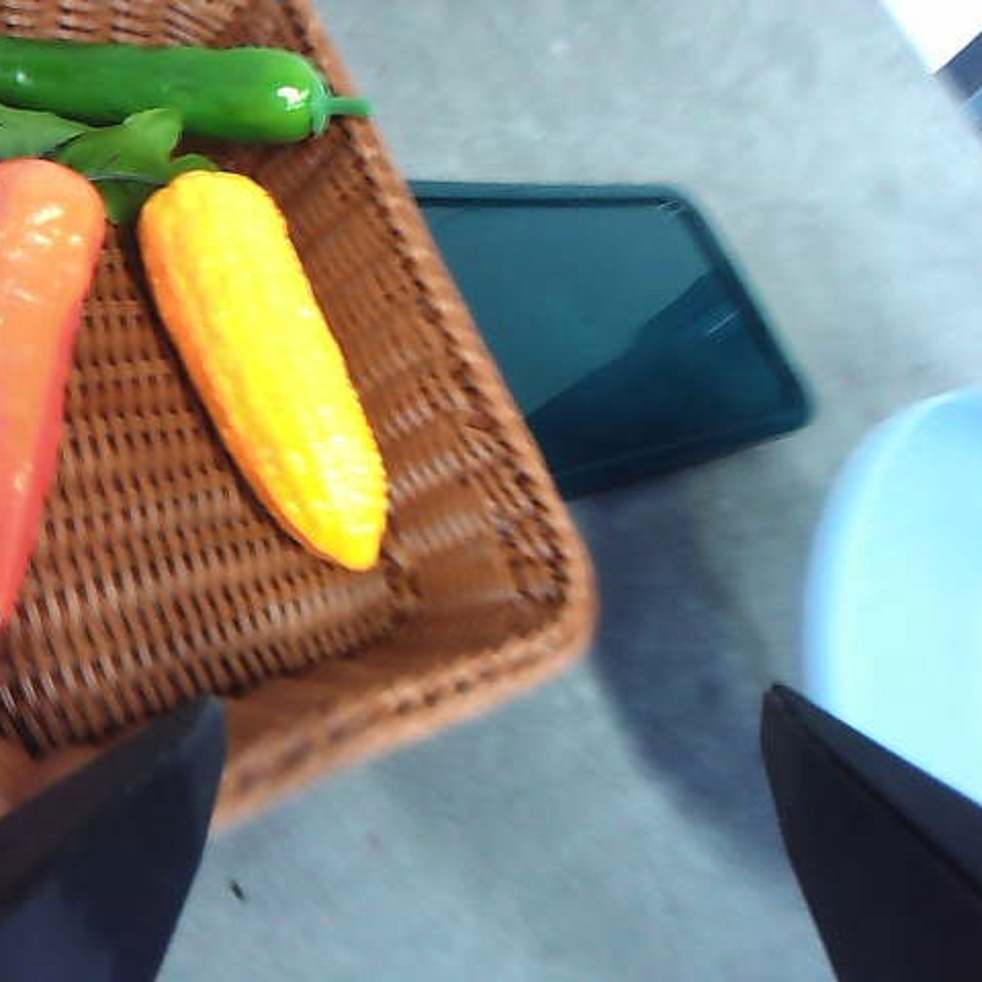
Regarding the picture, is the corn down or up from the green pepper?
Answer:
down
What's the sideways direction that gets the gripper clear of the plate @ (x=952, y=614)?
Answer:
left
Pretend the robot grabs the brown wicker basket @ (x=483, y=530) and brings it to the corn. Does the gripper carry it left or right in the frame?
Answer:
left
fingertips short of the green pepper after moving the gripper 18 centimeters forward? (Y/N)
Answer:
Y
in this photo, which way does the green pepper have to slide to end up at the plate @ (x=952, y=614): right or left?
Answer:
right
